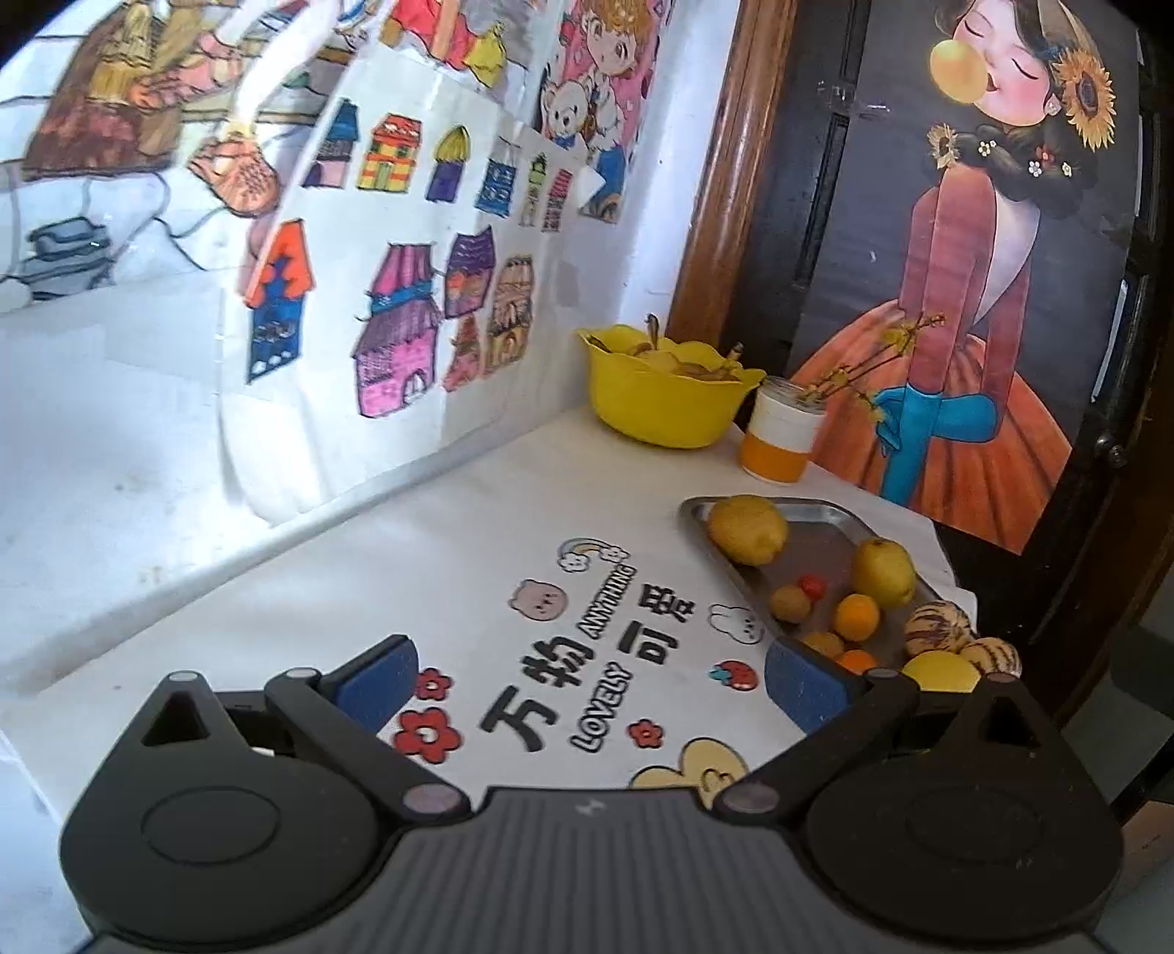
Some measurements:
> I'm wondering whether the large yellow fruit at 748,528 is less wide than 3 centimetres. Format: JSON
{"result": false}
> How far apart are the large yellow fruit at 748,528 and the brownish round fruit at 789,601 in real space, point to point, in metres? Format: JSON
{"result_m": 0.067}
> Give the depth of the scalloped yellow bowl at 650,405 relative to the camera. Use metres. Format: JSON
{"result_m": 0.553}
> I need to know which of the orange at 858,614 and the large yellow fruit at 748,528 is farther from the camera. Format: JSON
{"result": "large yellow fruit"}
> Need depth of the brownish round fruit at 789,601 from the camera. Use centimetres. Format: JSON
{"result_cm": 35.3}
